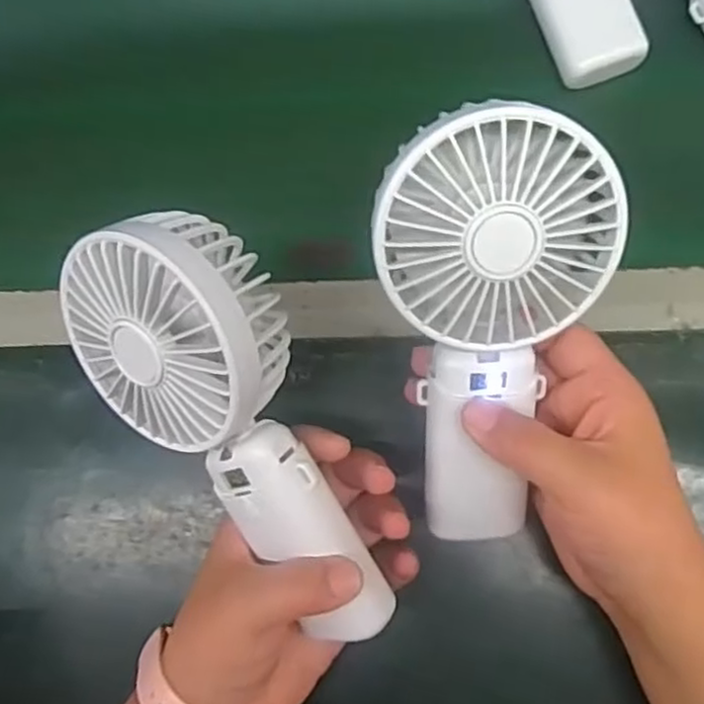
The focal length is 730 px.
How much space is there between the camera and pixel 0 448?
37.7 cm

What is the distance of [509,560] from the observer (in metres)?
0.356

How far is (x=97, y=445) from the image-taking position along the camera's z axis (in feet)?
1.215

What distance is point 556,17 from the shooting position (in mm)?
386

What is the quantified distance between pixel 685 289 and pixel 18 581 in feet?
1.200

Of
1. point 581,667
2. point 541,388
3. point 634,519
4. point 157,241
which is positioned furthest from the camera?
point 581,667

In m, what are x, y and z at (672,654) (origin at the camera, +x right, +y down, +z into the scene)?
(0.123, 0.115, 0.280)

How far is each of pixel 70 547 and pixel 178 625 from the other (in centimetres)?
9.5

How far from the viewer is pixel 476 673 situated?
0.348 meters

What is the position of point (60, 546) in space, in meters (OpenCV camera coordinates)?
(-0.145, 0.097, 0.365)

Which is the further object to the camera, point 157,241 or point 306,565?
point 306,565

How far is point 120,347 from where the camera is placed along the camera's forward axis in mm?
270

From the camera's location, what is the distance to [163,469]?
14.43 inches

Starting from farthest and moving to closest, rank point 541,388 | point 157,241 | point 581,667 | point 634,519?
point 581,667, point 541,388, point 634,519, point 157,241

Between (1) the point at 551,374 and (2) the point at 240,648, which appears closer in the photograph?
(2) the point at 240,648

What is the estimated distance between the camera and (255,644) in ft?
0.915

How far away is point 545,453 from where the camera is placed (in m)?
0.271

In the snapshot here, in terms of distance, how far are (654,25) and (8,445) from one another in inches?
16.01

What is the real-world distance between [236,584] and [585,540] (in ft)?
0.435

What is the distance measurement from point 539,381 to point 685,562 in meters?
0.088

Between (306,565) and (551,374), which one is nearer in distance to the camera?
(306,565)

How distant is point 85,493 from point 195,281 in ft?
0.591

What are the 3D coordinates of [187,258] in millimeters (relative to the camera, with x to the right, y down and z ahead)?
(-55, -31, 243)
